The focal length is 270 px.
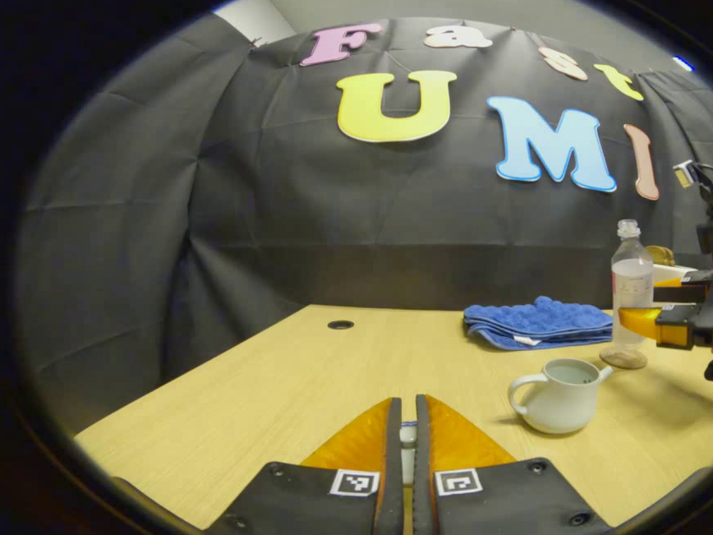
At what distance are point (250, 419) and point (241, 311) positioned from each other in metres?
0.577

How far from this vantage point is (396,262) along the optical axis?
25.19 inches

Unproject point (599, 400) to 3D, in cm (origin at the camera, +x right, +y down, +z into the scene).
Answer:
(27.7, 17.8, 16.7)

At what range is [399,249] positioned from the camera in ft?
2.066

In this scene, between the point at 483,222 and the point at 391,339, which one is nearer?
the point at 391,339

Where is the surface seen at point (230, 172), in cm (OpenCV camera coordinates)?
(-39.8, -33.0, 69.3)

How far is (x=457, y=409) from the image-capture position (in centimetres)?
22.7

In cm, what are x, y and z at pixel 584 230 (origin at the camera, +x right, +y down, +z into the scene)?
(59.6, -12.9, 49.9)

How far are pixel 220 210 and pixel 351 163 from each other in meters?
0.421

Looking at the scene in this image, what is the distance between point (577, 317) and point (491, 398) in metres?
0.317

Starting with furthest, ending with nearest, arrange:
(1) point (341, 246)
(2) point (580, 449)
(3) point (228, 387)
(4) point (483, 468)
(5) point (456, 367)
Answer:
(1) point (341, 246), (5) point (456, 367), (3) point (228, 387), (2) point (580, 449), (4) point (483, 468)

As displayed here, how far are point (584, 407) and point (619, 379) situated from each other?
0.173 metres

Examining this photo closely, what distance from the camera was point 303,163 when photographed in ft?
2.131

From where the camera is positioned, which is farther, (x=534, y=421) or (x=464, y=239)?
(x=464, y=239)

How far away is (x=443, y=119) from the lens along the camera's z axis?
1.837 ft

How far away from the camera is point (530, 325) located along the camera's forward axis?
40.6 centimetres

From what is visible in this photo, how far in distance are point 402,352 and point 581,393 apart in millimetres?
293

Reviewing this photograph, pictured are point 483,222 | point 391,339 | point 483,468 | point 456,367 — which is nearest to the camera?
point 483,468

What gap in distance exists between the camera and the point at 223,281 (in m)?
0.737

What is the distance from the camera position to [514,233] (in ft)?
1.824

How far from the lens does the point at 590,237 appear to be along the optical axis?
19.47 inches

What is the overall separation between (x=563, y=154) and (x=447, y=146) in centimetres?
34.1

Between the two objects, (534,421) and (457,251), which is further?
(457,251)
